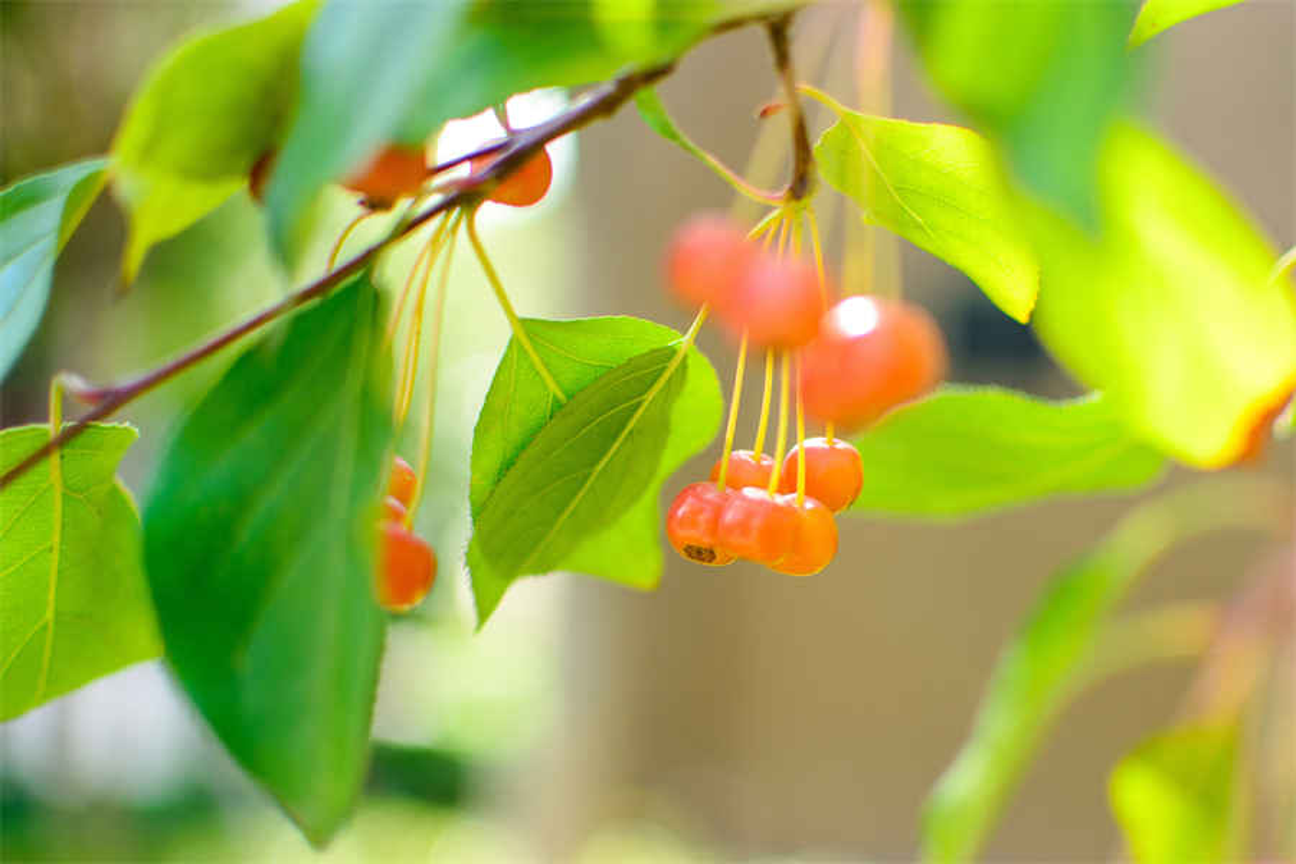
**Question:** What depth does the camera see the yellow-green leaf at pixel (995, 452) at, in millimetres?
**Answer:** About 280 mm.

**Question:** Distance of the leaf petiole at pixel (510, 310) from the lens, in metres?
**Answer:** Depth: 0.211 m.

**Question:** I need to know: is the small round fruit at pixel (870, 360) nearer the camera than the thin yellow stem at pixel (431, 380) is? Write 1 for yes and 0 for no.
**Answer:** 1

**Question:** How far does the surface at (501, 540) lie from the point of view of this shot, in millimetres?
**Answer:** The depth is 209 mm.

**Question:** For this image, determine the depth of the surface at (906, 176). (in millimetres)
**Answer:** About 207 mm from the camera.

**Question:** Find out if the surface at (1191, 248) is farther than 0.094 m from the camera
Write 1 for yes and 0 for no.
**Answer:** 1

